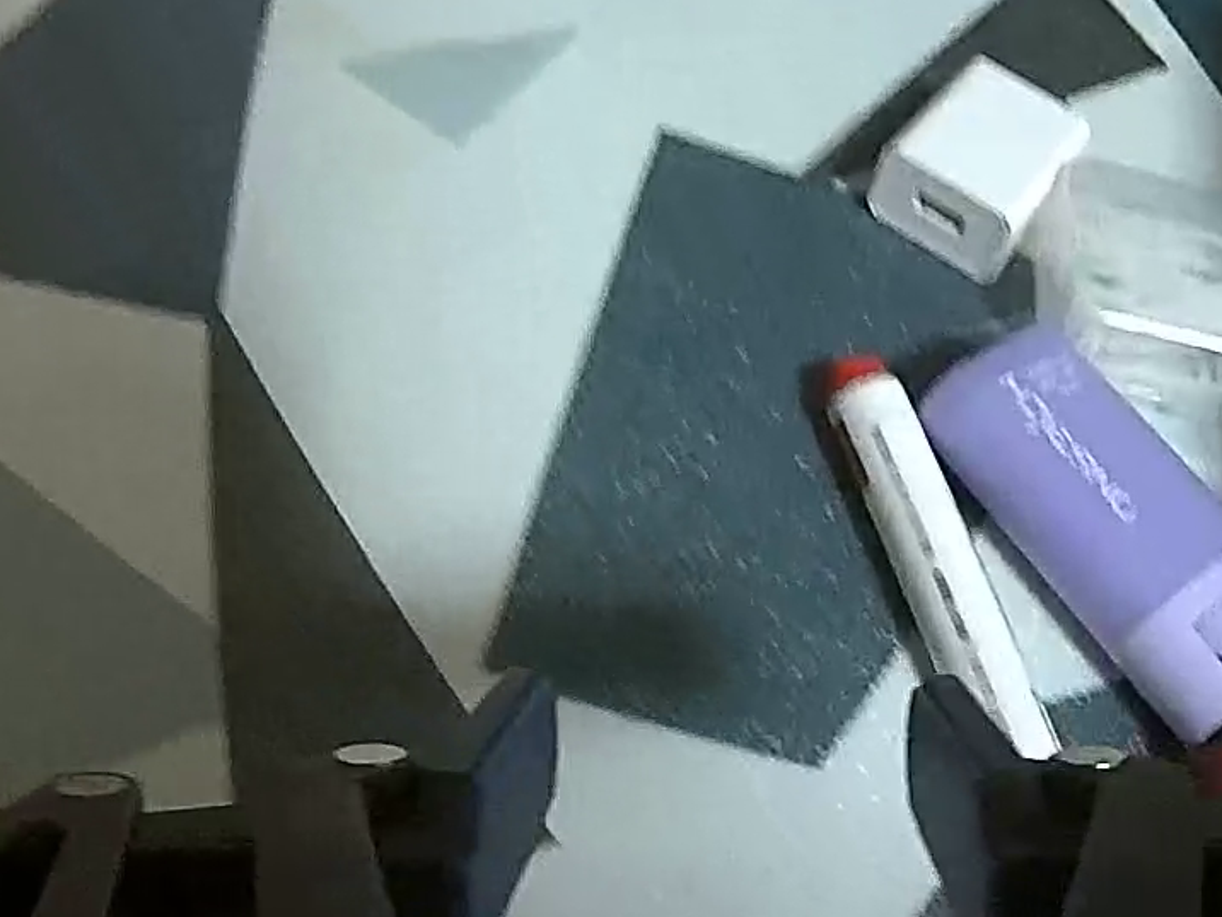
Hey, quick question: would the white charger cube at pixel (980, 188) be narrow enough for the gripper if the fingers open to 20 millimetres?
nope

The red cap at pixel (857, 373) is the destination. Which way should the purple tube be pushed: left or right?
left

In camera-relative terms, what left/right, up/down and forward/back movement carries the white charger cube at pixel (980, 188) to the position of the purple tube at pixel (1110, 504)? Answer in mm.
right 16 millimetres; down 69 millimetres; back 48 millimetres

